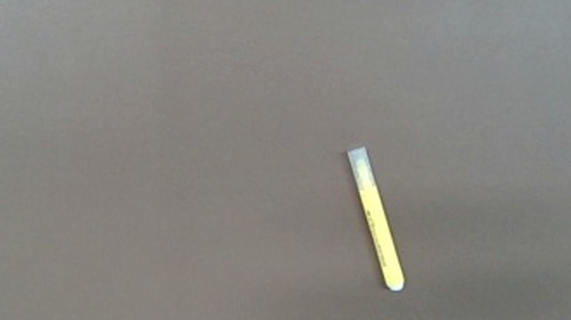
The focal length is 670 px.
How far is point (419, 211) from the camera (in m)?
0.597
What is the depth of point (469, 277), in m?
0.609
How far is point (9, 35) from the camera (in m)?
0.560
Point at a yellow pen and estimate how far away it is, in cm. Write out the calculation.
Location: (360, 160)
Opposite edges: (356, 148), (397, 289)
Apparent size = √((397 − 356)² + (289 − 148)²) = 147 px
Actual size ≈ 13.4 cm
Depth = focal length × actual size / apparent size = 670 × 13.4 / 147 = 61.1 cm
